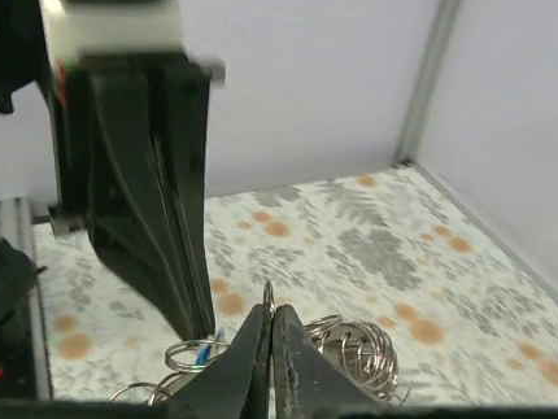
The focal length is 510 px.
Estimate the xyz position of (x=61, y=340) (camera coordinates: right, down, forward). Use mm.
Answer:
(-263, 158, 599)

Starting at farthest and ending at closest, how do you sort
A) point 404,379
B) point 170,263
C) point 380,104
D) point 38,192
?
point 380,104
point 38,192
point 404,379
point 170,263

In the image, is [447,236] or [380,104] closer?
[447,236]

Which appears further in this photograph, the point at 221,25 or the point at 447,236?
the point at 447,236

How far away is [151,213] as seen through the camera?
22.5 centimetres

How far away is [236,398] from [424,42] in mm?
969

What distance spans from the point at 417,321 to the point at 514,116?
1.253ft

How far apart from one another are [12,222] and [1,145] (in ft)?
0.37

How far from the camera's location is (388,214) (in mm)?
885

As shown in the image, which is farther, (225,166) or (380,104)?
(380,104)

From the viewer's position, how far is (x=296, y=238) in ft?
2.65

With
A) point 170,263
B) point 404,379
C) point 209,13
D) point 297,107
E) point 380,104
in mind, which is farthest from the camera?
point 380,104

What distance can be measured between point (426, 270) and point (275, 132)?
36.3 centimetres

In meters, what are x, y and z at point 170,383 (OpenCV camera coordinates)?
(-0.123, 0.198, 0.563)

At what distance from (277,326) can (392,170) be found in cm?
92.2

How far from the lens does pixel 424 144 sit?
1.04 m

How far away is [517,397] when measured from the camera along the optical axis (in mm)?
600

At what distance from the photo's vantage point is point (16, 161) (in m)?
0.78

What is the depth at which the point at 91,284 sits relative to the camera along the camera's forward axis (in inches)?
26.74

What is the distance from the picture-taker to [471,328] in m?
0.69

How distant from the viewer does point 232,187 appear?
3.101ft

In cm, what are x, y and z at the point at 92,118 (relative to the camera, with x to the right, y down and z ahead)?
(-7.9, -3.8, 21.7)

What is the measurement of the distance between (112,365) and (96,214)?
39.2 cm
